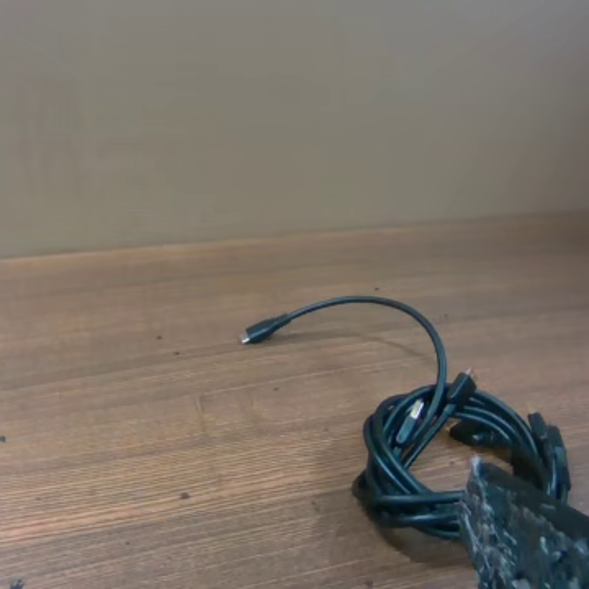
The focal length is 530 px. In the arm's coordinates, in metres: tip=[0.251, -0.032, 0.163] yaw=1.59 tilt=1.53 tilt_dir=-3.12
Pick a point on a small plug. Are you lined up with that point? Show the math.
Small plug: at (269, 326)
Going straight down, the gripper lands: below the picture
Gap right in the picture ≈ 0.041 m
Gap up in the picture ≈ 0.317 m
Picture right, in the arm's axes = (cos(yaw), sin(yaw)) = (cos(1.59), sin(1.59)) = (-0.019, 1.000)
Picture up, in the arm's axes = (-sin(yaw), cos(yaw)) = (-1.000, -0.019)
Move = gap right * picture right + gap up * picture up = 0.041 * (-0.019, 1.000) + 0.317 * (-1.000, -0.019) = (-0.318, 0.035) m
Target = tip + move = (0.251, -0.032) + (-0.318, 0.035) = (-0.067, 0.003) m
Length of the move = sqrt((-0.318)^2 + 0.035^2) = 0.320 m
Lined up (within 0.02 m)? 0.320 >= 0.02, so no
